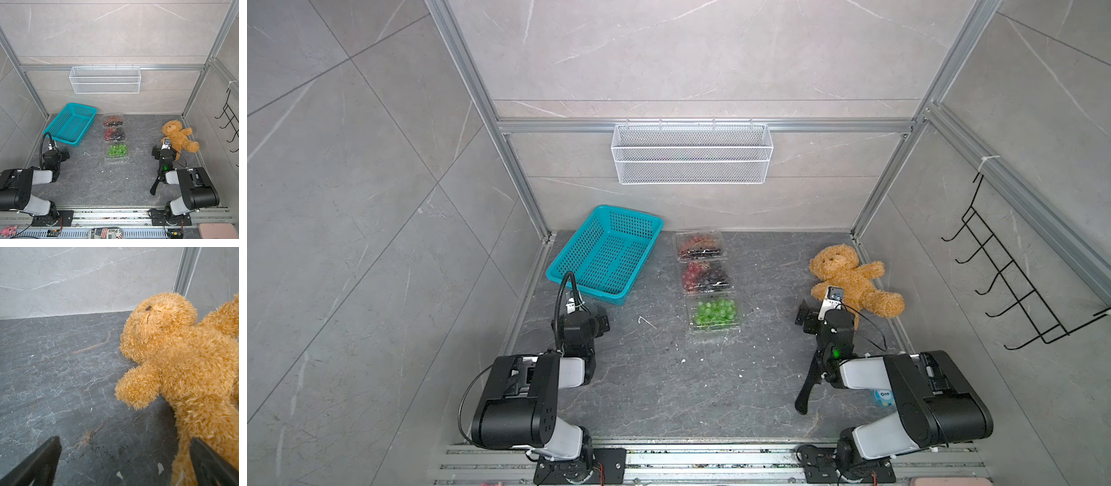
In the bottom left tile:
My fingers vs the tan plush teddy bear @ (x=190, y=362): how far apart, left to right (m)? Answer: right: 0.075 m
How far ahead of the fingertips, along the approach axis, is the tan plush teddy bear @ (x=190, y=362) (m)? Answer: around 0.083 m
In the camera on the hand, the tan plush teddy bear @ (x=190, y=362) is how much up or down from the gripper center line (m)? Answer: up: 0.020 m
